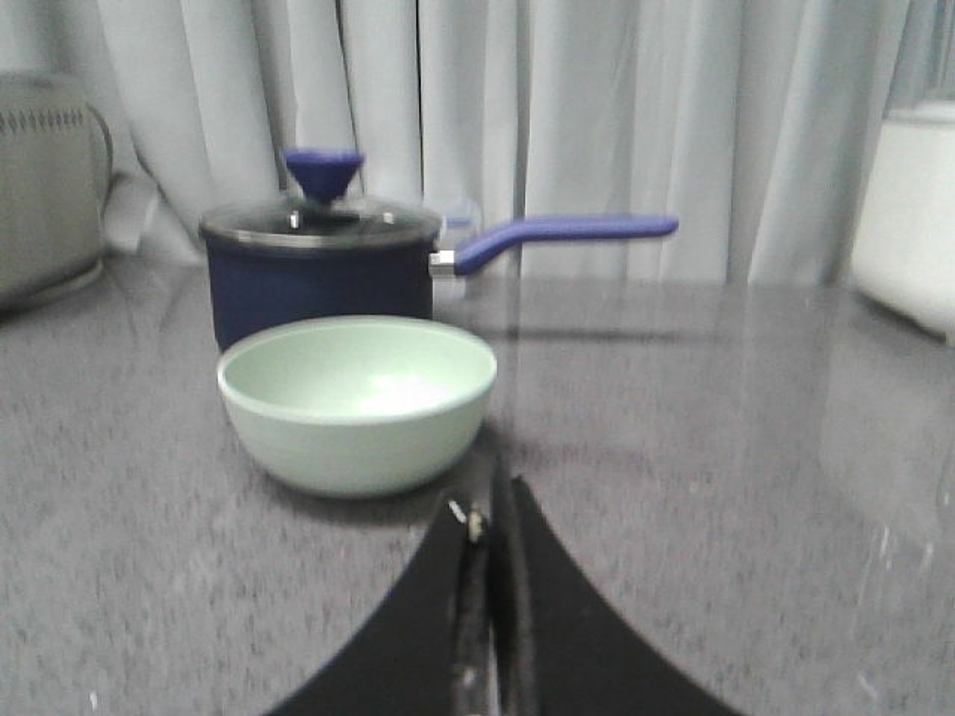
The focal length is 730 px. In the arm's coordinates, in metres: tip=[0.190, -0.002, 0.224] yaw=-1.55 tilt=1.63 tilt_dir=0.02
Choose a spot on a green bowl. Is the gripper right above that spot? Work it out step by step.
Green bowl: at (352, 406)
Where the gripper would land: below the picture
Gap right in the picture ≈ -0.074 m
Gap up in the picture ≈ 0.283 m
Picture right, in the arm's axes = (cos(yaw), sin(yaw)) = (cos(-1.55), sin(-1.55)) = (0.021, -1.000)
Picture up, in the arm's axes = (-sin(yaw), cos(yaw)) = (1.000, 0.021)
Move = gap right * picture right + gap up * picture up = -0.074 * (0.021, -1.000) + 0.283 * (1.000, 0.021) = (0.281, 0.080) m
Target = tip + move = (0.190, -0.002) + (0.281, 0.080) = (0.471, 0.078) m
Length of the move = sqrt(0.281^2 + 0.080^2) = 0.292 m
Lined up (within 0.02 m)? 0.292 >= 0.02, so no
